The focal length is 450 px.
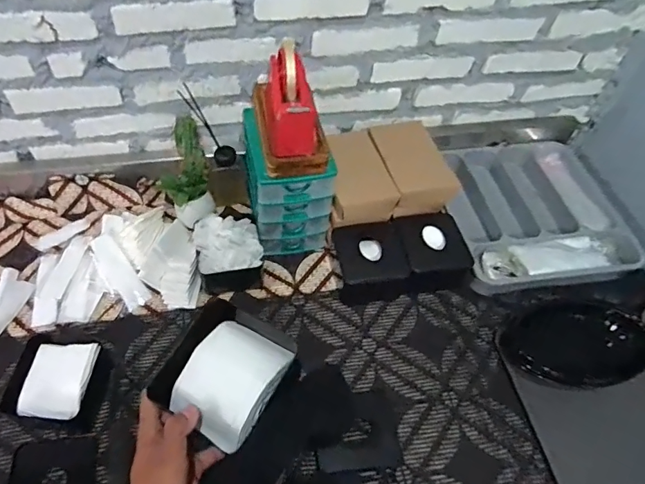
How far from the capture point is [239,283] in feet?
2.690

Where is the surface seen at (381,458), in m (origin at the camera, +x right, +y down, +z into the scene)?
(0.084, 0.325, 0.666)

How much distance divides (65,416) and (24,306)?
0.924 ft

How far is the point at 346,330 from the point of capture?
806 millimetres

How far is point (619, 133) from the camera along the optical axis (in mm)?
1126

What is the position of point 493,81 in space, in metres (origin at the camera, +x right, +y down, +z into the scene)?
(0.339, -0.324, 0.988)

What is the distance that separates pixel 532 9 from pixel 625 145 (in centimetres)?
44.6

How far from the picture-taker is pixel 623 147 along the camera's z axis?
1131 mm

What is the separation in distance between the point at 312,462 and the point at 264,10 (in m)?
0.724

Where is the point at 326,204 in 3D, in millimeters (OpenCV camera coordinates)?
(2, -64, 821)

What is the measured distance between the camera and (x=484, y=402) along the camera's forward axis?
29.12 inches

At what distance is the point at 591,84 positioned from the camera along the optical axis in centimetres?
105.4

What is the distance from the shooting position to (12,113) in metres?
0.789

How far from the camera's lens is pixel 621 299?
0.880 metres

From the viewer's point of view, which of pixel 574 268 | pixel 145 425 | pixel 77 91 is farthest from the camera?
pixel 574 268

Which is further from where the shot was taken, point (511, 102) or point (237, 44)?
point (511, 102)

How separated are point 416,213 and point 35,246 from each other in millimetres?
770

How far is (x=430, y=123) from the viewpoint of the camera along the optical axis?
40.40 inches

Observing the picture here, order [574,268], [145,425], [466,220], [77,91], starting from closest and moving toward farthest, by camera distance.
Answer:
1. [145,425]
2. [77,91]
3. [574,268]
4. [466,220]

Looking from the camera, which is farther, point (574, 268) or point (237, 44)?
point (574, 268)

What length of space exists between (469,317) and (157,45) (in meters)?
0.728

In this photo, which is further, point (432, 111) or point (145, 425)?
point (432, 111)

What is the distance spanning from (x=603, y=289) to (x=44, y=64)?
1.100 meters
